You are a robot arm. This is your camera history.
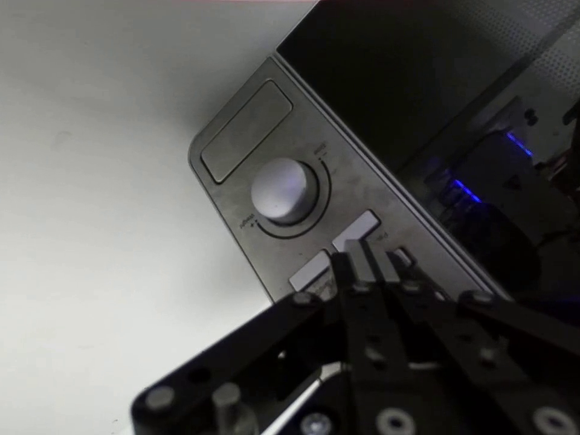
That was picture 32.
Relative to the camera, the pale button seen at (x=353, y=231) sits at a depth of 181 millimeters.
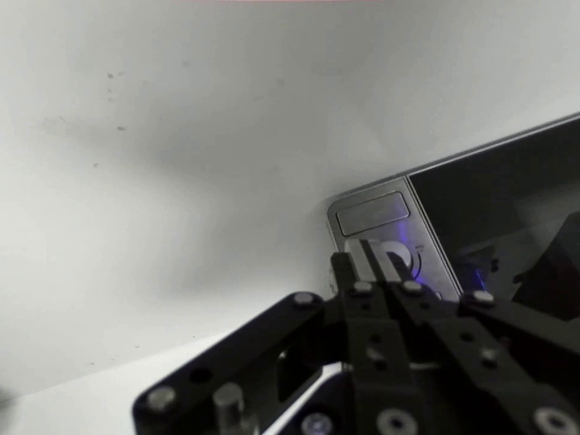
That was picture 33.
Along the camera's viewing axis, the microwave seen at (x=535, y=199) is 337 millimeters out.
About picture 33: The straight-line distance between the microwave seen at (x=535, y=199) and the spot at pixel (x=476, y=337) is 289 millimeters.
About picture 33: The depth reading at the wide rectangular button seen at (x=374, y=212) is 361 millimeters.
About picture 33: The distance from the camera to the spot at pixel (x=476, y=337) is 97 millimeters.
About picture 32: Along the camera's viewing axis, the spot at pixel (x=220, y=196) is 224 millimeters out.
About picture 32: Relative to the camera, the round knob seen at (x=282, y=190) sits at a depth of 191 millimeters.
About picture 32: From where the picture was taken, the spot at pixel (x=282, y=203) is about 191 millimeters away.
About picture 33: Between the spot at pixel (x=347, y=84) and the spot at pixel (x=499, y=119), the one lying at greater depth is the spot at pixel (x=499, y=119).
